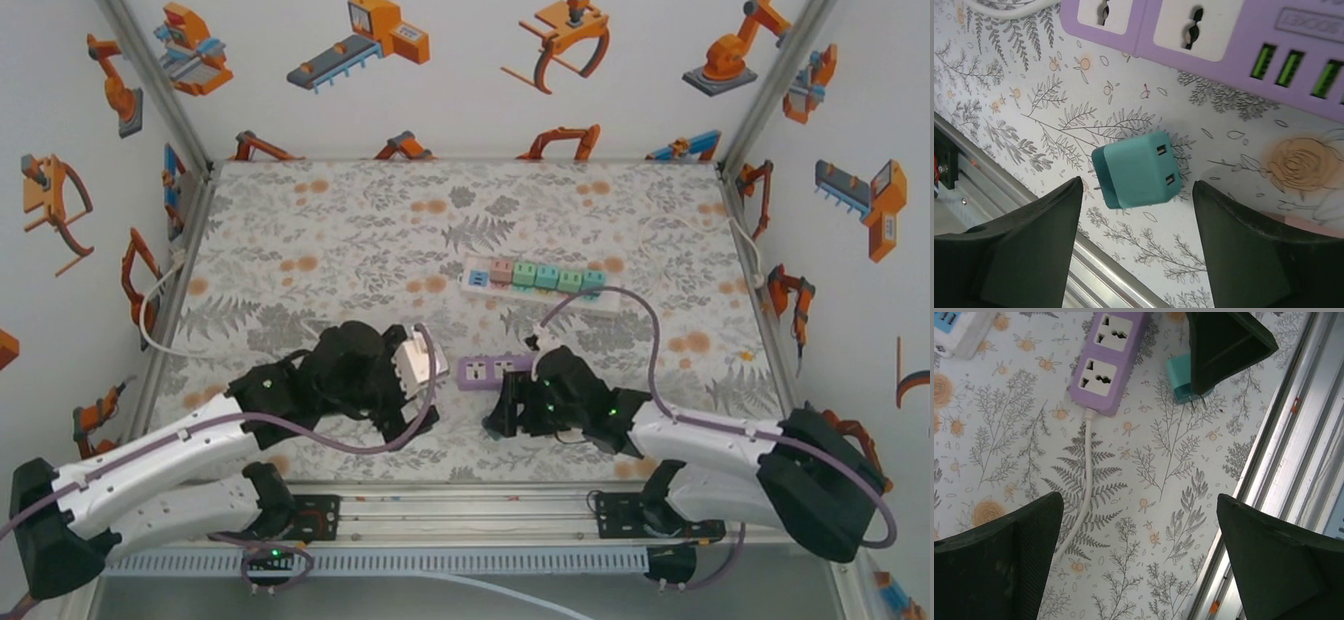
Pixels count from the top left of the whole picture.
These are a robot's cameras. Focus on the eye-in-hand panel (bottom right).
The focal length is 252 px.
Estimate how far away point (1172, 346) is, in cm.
28.5
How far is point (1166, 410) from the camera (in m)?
0.285
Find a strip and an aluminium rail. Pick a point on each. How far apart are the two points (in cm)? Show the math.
Strip: at (1110, 357), depth ≈ 26.1 cm
Aluminium rail: at (1292, 440), depth ≈ 27.4 cm
Difference in the image plane ≈ 21.6 cm
Depth difference = 27.4 - 26.1 = 1.3 cm
Straight-line distance = √(difference in the image plane² + depth difference²) = √(21.6² + 1.3²) = 21.6 cm
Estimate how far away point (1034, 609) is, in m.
0.110
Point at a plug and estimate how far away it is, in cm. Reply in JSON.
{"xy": [1179, 376], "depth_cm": 25.8}
